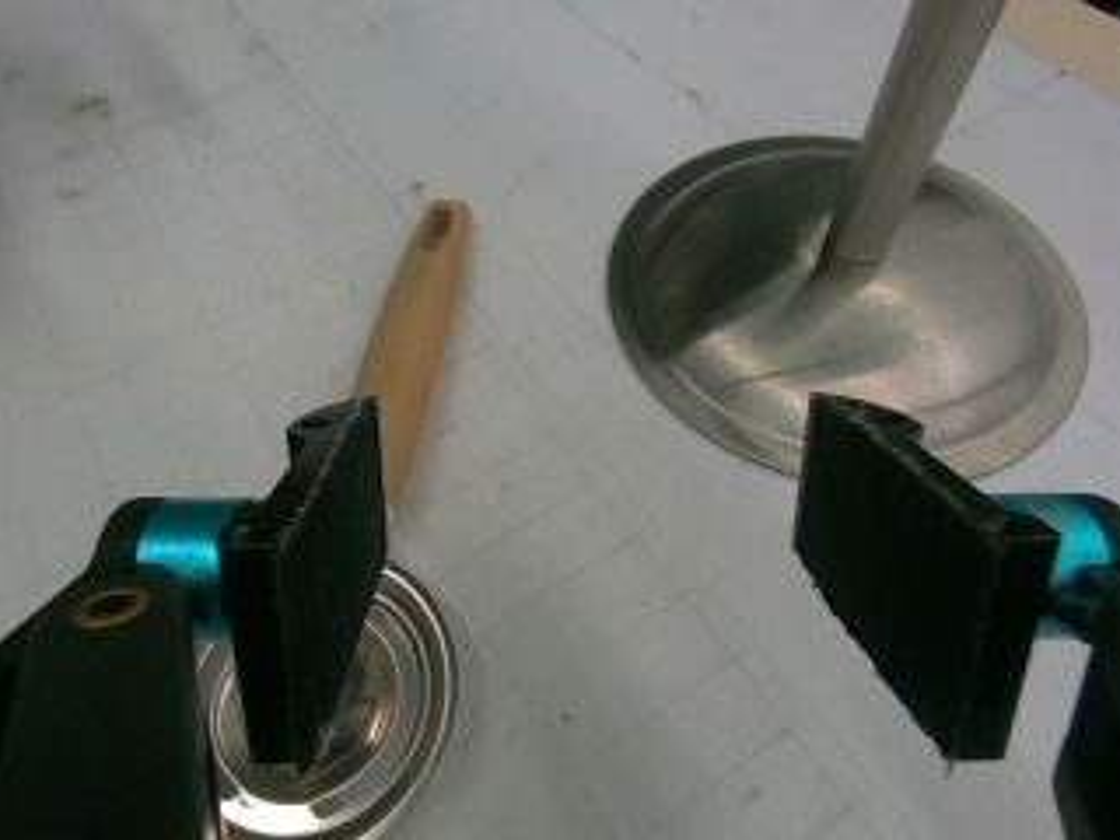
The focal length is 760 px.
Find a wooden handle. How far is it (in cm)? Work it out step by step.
Location: (397, 365)
Endpoints: (371, 339), (439, 358)
Apparent size = √((439 − 371)² + (358 − 339)²) = 71 px
Physical size ≈ 2.1 cm
Depth = focal length × physical size / apparent size = 760 × 2.1 / 71 = 22.5 cm
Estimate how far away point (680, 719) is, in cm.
17.7
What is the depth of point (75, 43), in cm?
35.3
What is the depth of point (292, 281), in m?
0.262
